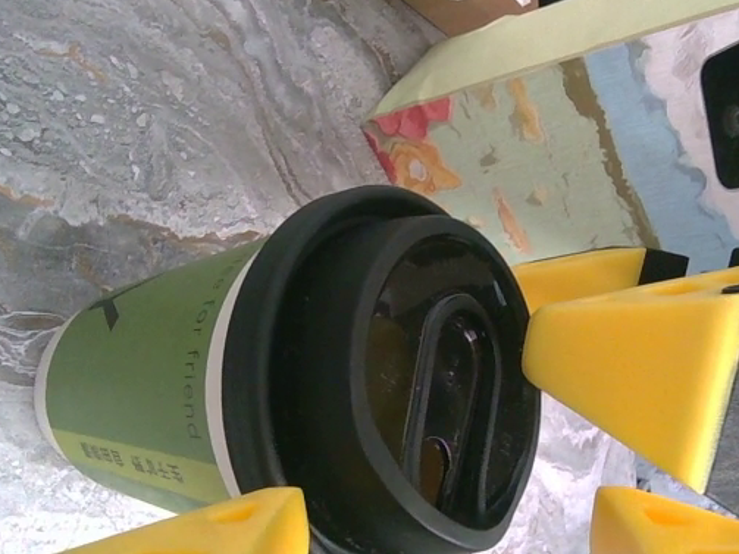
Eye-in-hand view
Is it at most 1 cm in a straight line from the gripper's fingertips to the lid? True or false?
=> false
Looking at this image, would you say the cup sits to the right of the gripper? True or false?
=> false
